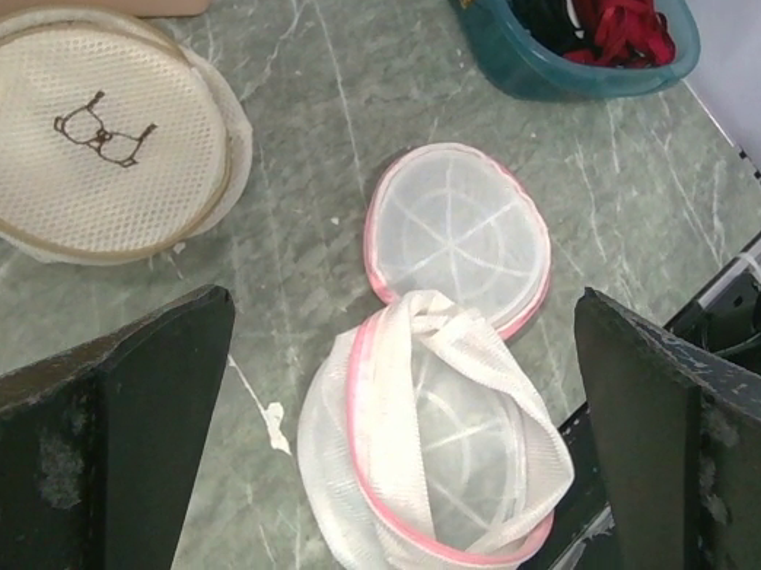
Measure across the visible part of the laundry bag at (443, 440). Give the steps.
Real size ≈ 14.9 cm
Edge pixels: (317, 520), (531, 386)
Size in the image = √((531 - 317)² + (520 - 386)²) = 252 px
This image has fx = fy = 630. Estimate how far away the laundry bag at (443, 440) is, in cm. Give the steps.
Depth = focal length · real size / size in the image = 630 · 14.9 / 252 = 37.2 cm
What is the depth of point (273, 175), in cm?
46.5
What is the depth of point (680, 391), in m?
0.087
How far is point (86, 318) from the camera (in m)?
0.375
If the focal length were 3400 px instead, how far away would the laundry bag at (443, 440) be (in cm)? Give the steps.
Depth = focal length · real size / size in the image = 3400 · 14.9 / 252 = 201.0 cm
